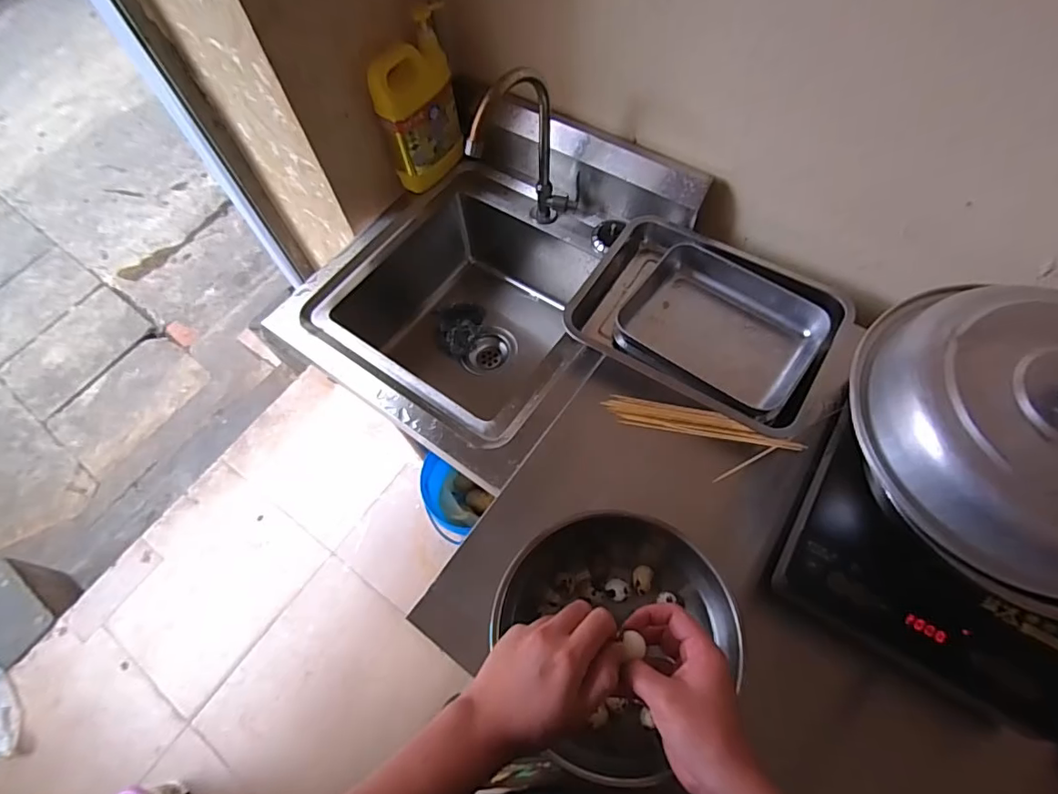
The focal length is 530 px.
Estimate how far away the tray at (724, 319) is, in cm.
76.2
